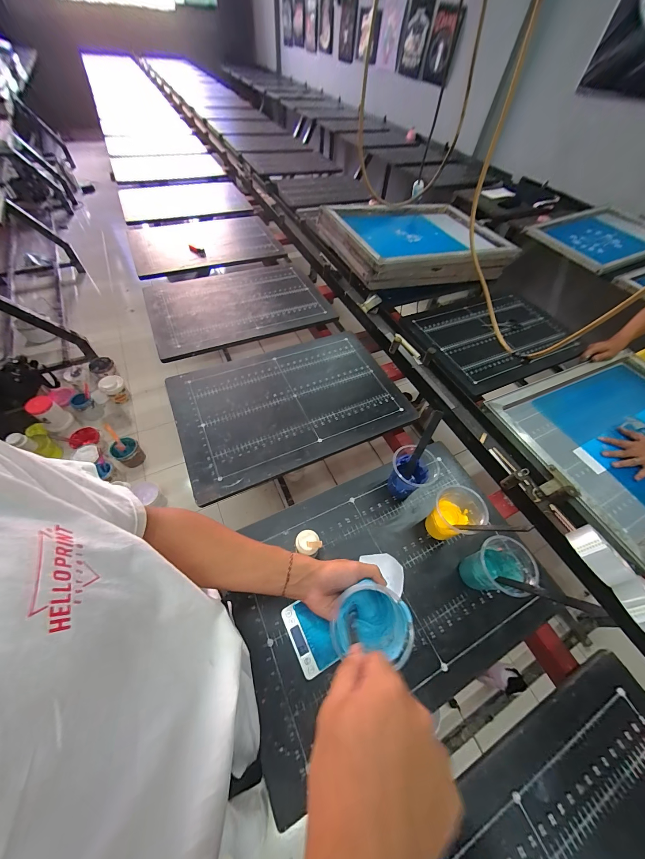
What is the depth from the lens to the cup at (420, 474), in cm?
59.7
